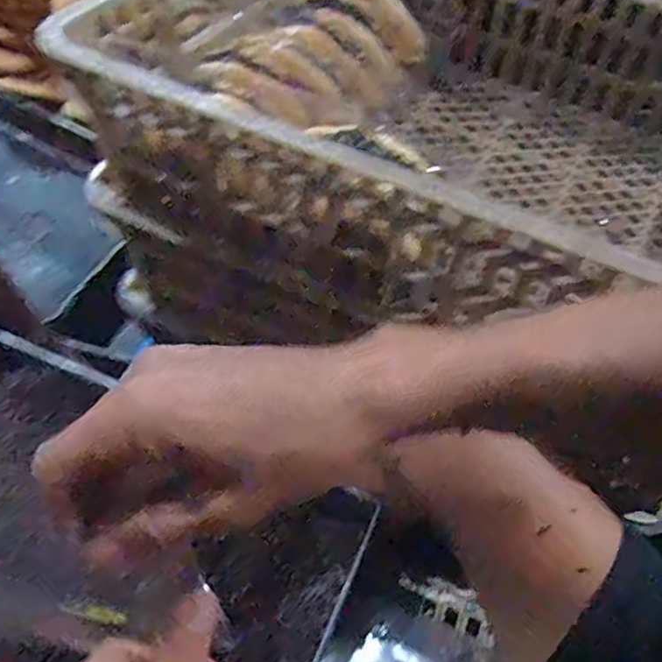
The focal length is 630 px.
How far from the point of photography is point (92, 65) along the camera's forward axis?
18.65 inches

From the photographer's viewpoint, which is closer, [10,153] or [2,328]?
[2,328]

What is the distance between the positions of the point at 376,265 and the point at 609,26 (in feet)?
1.39

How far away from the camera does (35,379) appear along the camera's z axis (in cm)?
59.9

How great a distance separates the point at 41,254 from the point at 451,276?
0.87 metres

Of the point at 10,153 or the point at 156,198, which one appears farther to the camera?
the point at 10,153

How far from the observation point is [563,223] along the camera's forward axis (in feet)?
2.01

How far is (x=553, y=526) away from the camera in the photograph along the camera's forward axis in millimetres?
398

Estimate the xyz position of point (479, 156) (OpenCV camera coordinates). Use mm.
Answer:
(160, -186, 671)

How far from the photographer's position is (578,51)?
0.70m

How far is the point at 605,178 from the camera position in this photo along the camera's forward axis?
655 mm

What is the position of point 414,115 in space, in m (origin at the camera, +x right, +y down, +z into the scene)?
(0.094, -0.235, 0.700)

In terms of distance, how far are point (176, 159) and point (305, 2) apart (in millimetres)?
302

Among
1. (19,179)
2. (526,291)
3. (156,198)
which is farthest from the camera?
(19,179)

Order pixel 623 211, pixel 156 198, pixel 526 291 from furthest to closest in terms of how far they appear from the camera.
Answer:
pixel 623 211, pixel 156 198, pixel 526 291

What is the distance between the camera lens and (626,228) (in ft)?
1.98

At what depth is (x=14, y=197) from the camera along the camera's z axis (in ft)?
3.86

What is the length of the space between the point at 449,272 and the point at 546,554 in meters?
0.21

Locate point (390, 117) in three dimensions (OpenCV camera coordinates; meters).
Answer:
(0.065, -0.224, 0.677)

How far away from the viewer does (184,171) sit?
1.700ft

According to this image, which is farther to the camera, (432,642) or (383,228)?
(432,642)

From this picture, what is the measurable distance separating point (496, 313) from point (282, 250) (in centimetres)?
18.2

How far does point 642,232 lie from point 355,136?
1.032 ft
